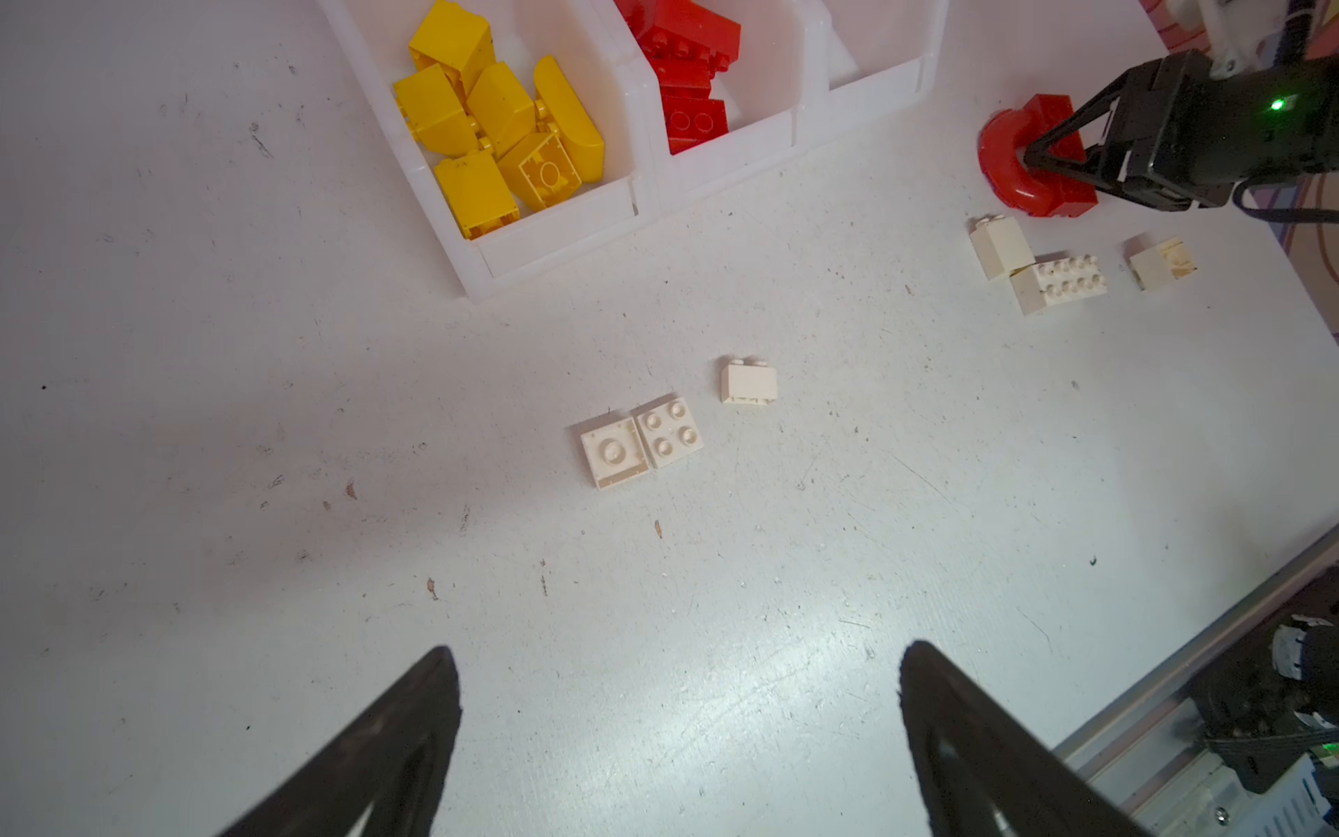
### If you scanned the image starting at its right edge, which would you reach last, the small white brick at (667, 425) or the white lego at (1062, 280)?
the small white brick

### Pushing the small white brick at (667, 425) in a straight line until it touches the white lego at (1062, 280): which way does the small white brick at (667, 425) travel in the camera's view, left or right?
right

